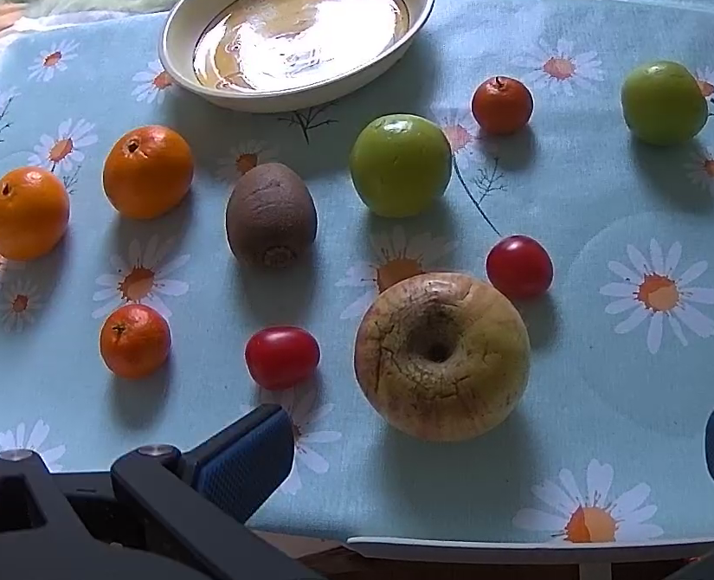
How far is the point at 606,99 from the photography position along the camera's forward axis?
0.380 meters

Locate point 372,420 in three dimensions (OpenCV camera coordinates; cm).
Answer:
(0.6, 6.1, 29.9)

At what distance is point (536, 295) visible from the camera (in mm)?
311

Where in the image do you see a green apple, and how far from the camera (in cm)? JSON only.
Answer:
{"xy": [401, 165], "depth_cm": 32.3}

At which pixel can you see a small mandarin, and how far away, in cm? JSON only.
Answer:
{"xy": [502, 105], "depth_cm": 35.9}

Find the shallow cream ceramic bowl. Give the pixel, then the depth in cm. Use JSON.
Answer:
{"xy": [299, 22], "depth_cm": 45.5}

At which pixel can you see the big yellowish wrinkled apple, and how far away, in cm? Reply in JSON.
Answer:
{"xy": [441, 356], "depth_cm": 25.6}

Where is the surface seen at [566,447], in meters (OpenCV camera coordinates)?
(0.092, 0.072, 0.275)

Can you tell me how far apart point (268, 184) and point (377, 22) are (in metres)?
0.180

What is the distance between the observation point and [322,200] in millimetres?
372

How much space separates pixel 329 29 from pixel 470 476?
0.327m

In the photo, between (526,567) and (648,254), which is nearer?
(526,567)

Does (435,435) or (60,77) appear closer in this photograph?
(435,435)

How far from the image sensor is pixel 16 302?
1.222ft

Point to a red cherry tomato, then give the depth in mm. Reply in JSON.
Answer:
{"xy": [519, 267], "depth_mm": 304}

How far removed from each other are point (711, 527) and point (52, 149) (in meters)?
0.480

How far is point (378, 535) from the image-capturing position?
26.8cm

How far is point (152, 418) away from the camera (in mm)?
318

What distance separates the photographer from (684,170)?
0.343 metres

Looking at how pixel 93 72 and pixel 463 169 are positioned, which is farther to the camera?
pixel 93 72

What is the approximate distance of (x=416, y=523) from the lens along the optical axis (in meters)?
0.269

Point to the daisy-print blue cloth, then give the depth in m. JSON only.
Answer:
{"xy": [660, 211], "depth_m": 0.331}

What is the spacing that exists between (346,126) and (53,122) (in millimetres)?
245
